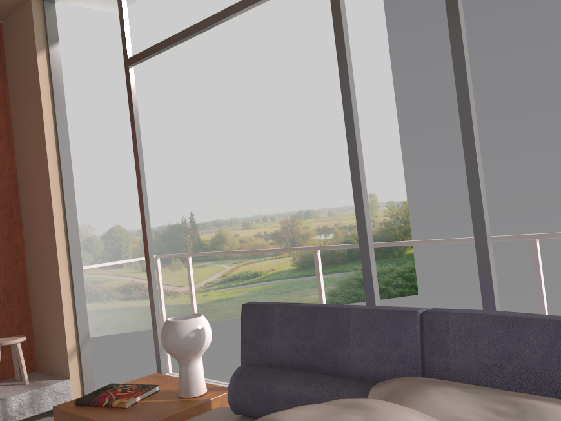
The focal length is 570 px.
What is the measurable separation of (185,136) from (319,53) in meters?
6.03

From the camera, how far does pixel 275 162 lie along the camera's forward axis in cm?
2153

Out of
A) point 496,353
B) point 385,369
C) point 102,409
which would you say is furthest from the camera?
point 102,409

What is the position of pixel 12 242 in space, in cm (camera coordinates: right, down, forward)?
(-216, 26, 455)

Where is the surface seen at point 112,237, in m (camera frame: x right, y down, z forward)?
(-6.14, 0.99, 20.71)

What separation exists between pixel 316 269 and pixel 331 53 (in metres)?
19.4

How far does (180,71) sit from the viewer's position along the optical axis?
21160 mm

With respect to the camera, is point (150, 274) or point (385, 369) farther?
point (150, 274)

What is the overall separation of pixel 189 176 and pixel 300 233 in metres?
4.64

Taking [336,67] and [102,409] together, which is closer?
[102,409]

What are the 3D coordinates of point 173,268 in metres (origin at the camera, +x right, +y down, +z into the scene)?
(-3.95, 2.13, 20.96)

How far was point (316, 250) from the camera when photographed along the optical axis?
11.9ft

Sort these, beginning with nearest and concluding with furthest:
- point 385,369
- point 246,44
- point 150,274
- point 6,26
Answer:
point 385,369
point 150,274
point 6,26
point 246,44

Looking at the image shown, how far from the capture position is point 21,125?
177 inches

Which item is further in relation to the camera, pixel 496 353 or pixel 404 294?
pixel 404 294

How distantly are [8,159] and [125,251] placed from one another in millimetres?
16659

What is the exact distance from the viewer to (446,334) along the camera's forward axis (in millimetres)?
1757

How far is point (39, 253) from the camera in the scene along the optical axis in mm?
4440

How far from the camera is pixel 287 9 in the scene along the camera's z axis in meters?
21.7

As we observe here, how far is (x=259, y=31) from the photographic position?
21564mm

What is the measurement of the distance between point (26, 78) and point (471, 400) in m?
4.09

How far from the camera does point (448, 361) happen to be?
5.72 feet

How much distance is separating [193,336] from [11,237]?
9.16 feet
